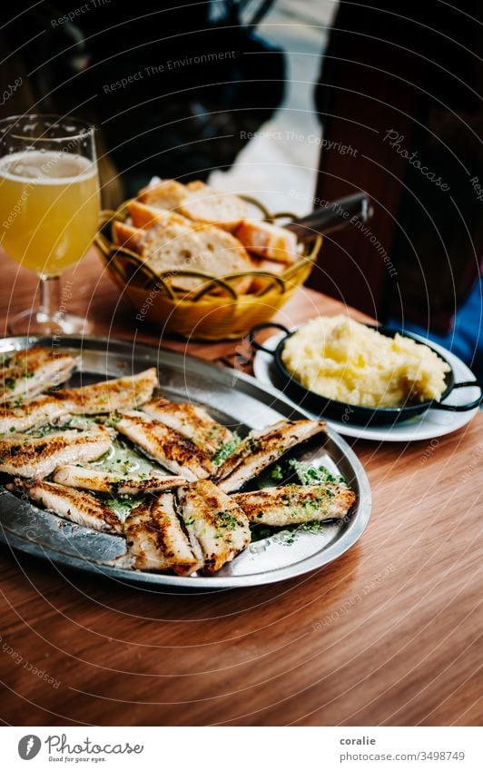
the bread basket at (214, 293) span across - 172 mm
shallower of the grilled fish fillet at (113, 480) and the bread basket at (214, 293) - the grilled fish fillet
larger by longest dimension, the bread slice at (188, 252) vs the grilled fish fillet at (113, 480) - the bread slice
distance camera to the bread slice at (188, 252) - 1001 mm
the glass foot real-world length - 79 mm
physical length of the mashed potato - 138 mm
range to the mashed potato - 903 mm
